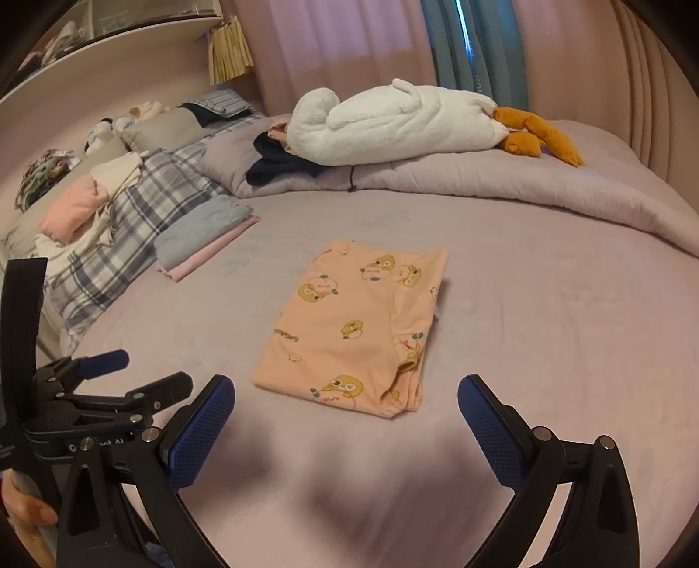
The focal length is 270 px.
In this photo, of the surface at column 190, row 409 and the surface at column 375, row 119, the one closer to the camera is the surface at column 190, row 409.
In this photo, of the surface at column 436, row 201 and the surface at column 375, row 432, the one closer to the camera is the surface at column 375, row 432.
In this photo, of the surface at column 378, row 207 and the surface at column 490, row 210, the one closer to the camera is the surface at column 490, row 210.
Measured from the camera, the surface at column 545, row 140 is 0.44 m away.
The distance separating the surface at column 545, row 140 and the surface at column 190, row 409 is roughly 0.77 m.
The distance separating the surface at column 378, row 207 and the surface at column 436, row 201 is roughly 0.11 m.
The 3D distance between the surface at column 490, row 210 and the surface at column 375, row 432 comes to 0.41 m.
